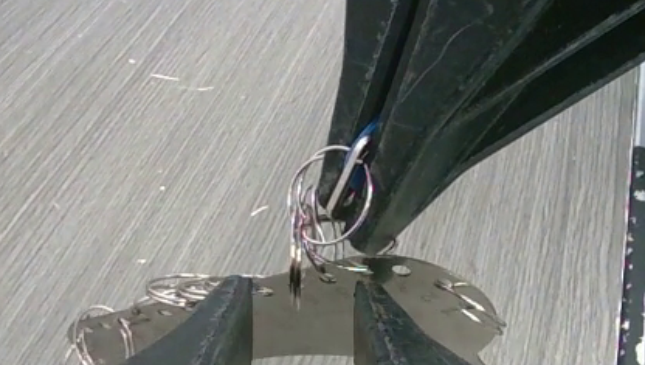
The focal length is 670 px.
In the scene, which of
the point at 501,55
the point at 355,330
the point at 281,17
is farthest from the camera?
the point at 281,17

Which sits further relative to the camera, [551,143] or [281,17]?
[281,17]

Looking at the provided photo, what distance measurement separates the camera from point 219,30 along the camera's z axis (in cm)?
42.5

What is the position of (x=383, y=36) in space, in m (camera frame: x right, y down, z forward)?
(0.011, -0.025, 0.119)

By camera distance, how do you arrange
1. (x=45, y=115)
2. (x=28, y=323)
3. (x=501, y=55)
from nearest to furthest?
(x=501, y=55) → (x=28, y=323) → (x=45, y=115)

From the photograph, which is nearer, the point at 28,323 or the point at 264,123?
the point at 28,323

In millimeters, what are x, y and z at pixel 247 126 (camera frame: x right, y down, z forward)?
(-41, -30, 369)

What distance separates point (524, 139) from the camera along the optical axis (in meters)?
0.38

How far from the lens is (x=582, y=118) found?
1.292 ft

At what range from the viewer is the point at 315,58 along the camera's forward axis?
413 mm

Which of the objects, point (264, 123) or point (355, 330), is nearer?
point (355, 330)

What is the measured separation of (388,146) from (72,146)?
0.27 meters

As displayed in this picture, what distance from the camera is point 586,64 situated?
14.2cm

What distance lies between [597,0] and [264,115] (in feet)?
0.88

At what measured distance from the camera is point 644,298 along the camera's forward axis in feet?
1.02

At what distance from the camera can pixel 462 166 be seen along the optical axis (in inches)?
5.91

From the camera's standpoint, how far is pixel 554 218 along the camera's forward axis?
0.34 m

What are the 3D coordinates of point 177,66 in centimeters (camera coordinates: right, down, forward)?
(-8.6, -6.9, 40.0)

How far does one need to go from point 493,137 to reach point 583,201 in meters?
0.23

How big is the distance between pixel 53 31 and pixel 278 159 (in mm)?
173

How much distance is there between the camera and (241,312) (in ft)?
0.40

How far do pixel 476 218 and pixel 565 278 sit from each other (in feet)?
0.17

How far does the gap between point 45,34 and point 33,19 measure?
19 mm
